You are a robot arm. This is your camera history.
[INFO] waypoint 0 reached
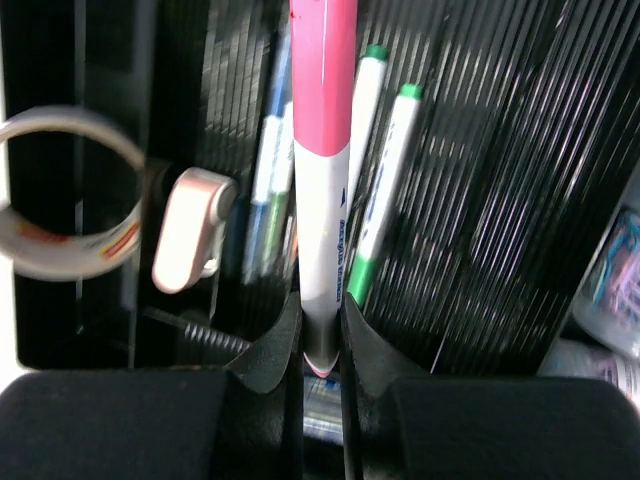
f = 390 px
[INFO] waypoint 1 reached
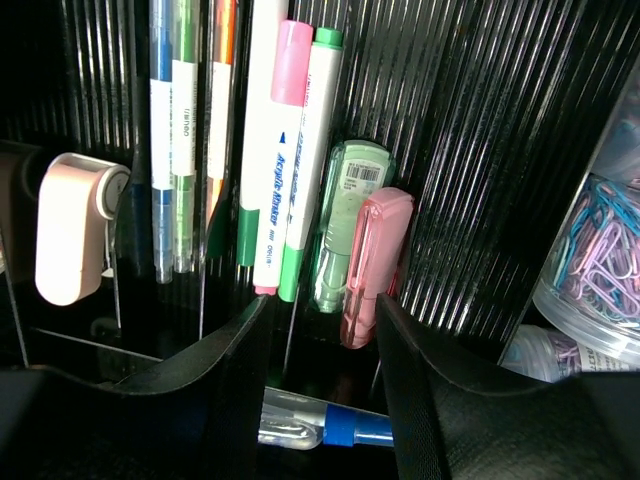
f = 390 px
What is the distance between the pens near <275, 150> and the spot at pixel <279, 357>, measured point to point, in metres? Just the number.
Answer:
0.101
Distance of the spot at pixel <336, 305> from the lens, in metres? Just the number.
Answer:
0.192
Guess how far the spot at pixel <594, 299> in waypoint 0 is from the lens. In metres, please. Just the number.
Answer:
0.177
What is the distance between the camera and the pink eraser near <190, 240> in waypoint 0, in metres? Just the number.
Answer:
0.214
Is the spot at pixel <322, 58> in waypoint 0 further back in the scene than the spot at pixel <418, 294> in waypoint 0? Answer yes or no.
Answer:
No.
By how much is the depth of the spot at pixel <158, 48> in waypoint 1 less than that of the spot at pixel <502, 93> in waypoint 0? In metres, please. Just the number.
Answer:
0.027
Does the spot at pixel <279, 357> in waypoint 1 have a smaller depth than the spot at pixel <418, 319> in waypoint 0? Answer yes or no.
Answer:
Yes.
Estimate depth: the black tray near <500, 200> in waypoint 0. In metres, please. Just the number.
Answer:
0.199
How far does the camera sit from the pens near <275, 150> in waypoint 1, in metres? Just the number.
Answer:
0.166
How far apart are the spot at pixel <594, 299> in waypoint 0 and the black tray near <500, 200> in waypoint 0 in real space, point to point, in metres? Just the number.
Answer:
0.062
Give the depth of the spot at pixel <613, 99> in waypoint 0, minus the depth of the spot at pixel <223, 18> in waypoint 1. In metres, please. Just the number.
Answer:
0.024
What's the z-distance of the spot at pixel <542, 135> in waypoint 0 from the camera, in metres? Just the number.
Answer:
0.186
